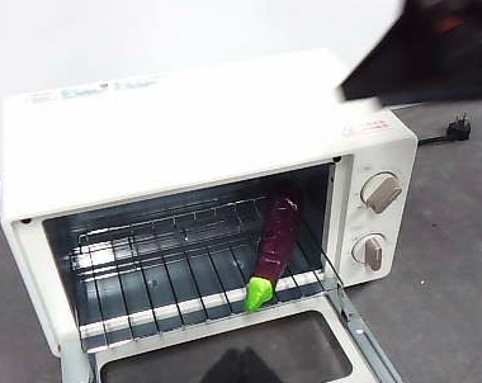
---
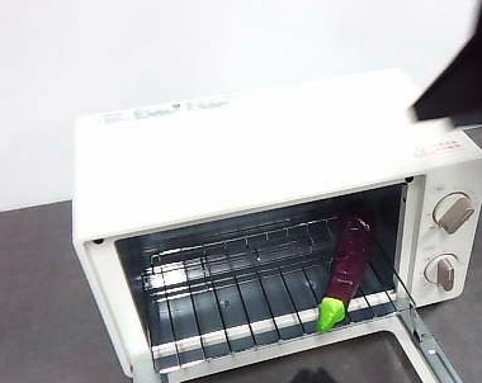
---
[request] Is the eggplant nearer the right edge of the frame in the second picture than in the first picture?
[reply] Yes
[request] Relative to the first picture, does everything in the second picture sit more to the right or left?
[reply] Right
